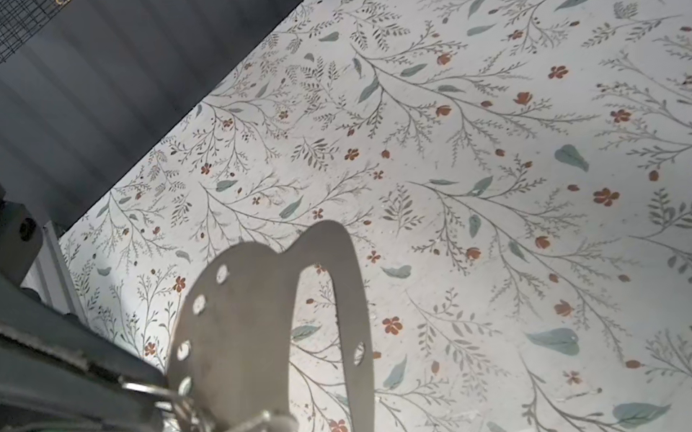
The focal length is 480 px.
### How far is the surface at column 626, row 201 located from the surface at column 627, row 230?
Approximately 26 millimeters.

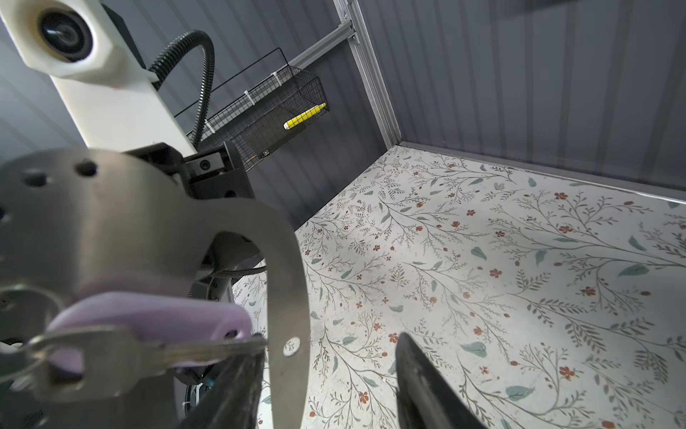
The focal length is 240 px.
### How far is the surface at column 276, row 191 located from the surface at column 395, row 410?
Approximately 604 millimeters.

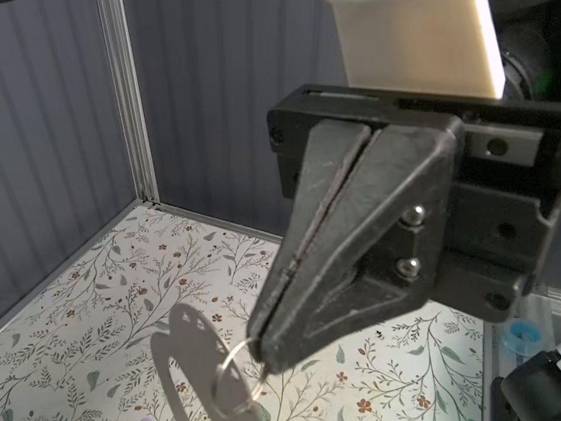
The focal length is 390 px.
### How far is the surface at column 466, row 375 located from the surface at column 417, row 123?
Approximately 547 millimeters.

